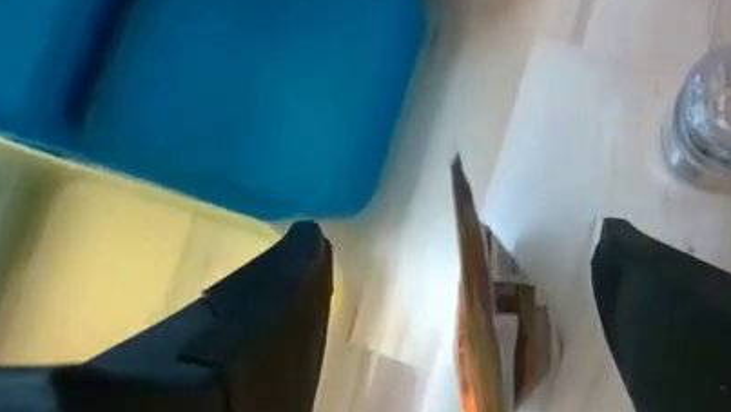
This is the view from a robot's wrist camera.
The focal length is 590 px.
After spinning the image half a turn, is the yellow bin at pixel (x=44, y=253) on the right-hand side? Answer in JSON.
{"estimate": "yes"}

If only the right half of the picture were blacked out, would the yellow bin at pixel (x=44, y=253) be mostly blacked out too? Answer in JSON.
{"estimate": "no"}

